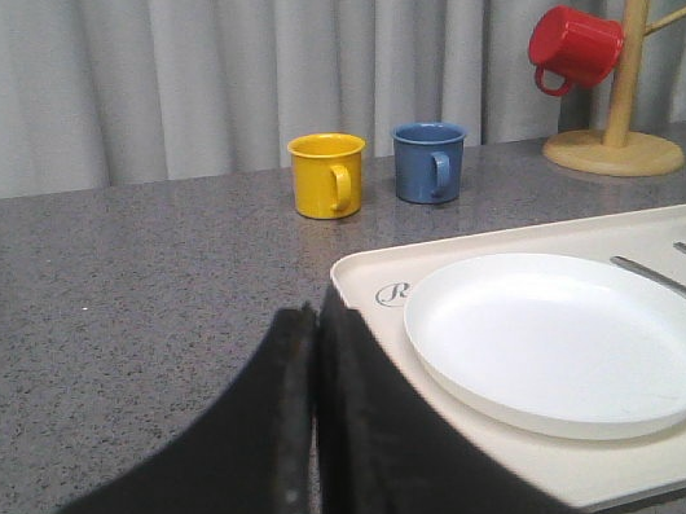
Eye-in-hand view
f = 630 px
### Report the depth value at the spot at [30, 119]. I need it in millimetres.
Depth: 692 millimetres.

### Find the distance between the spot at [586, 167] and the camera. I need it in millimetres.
It's roughly 734 millimetres from the lens.

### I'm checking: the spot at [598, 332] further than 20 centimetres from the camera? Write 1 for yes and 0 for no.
1

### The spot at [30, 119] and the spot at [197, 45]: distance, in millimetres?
About 203 millimetres, straight-line.

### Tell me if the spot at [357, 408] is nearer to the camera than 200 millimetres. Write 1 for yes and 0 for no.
1

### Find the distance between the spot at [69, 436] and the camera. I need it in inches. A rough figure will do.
It's roughly 14 inches from the lens.

